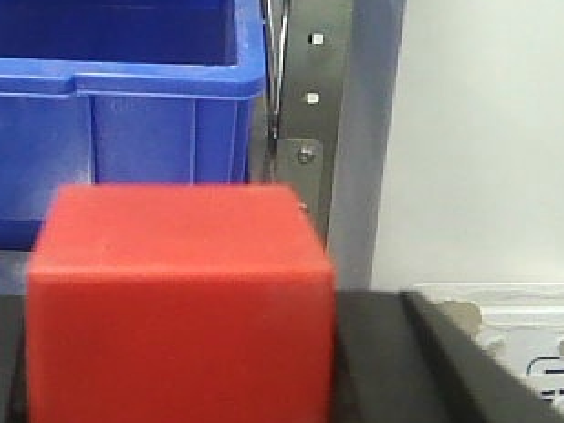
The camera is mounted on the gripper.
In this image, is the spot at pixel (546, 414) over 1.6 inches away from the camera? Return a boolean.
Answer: true
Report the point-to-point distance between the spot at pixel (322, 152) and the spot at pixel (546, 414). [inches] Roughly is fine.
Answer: approximately 24 inches
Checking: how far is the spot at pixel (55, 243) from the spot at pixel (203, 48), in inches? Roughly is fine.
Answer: approximately 31 inches
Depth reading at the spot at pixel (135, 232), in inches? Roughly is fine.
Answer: approximately 4 inches
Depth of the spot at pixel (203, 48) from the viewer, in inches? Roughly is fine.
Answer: approximately 34 inches
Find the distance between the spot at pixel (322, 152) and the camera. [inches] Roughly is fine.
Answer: approximately 28 inches
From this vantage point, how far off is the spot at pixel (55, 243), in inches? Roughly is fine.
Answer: approximately 4 inches
